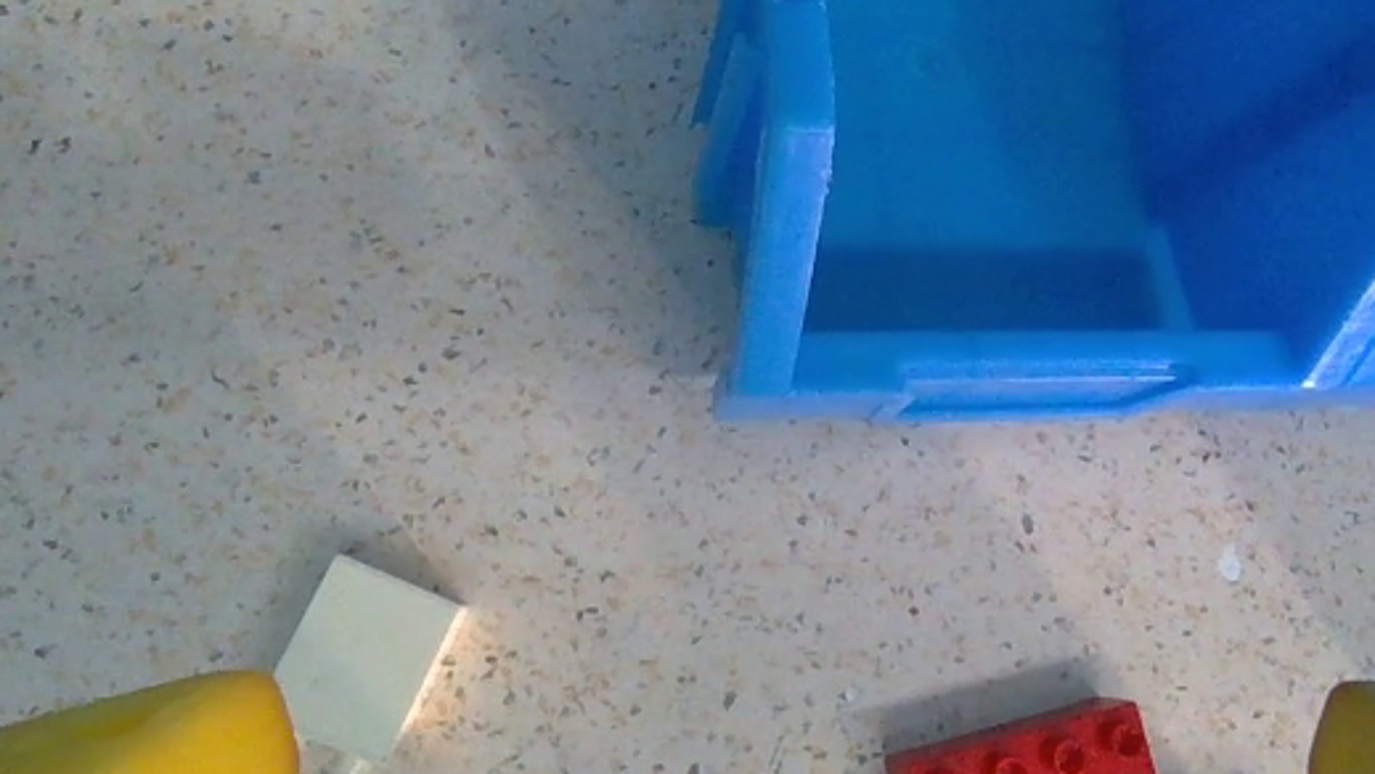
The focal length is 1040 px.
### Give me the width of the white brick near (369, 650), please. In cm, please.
3.2 centimetres

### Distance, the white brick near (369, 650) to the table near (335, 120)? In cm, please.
13.9 centimetres

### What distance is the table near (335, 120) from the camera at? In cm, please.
27.5 centimetres

